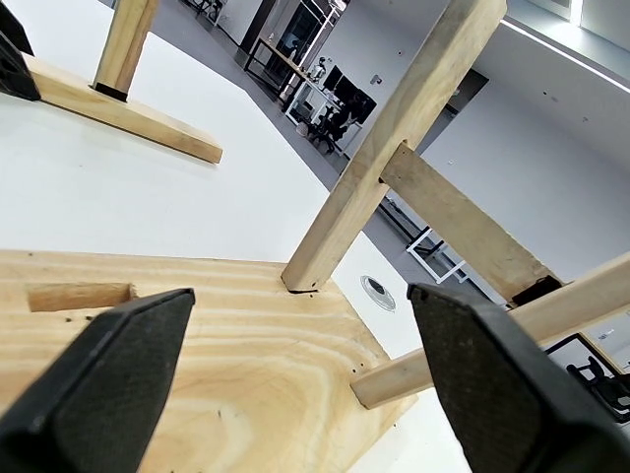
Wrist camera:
Going straight from the board near 197,364 to the upright leg near 391,148 covers 15.5 cm.
The straight-line distance between the spot at pixel 124,30 and the spot at pixel 276,342 is 26.5 cm.
For the upright leg near 391,148 versus the board near 197,364, the deeper object is the upright leg.
Measured from the camera, the farther of the spot at pixel 449,205 and the spot at pixel 113,277 is the spot at pixel 449,205.
The spot at pixel 352,380 appears at a camera distance of 18.4 cm.
